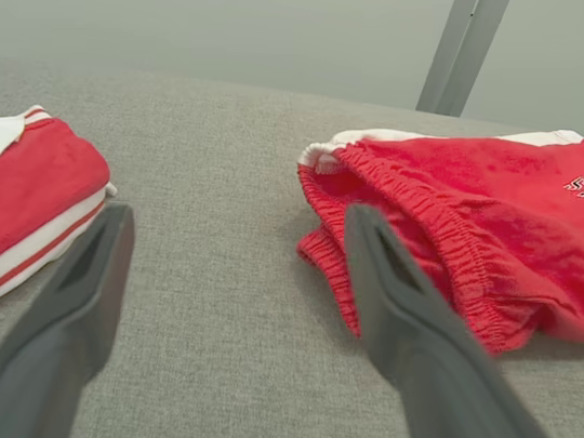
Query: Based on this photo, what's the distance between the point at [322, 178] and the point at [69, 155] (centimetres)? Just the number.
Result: 13.4
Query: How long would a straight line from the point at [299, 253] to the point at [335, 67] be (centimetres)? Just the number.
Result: 56.7
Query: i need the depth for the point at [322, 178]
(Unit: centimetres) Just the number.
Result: 28.1
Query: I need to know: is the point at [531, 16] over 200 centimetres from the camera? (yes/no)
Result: no
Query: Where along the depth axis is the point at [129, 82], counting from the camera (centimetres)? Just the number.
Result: 44.8
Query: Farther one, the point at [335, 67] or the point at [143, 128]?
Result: point at [335, 67]
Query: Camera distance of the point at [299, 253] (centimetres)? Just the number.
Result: 28.3
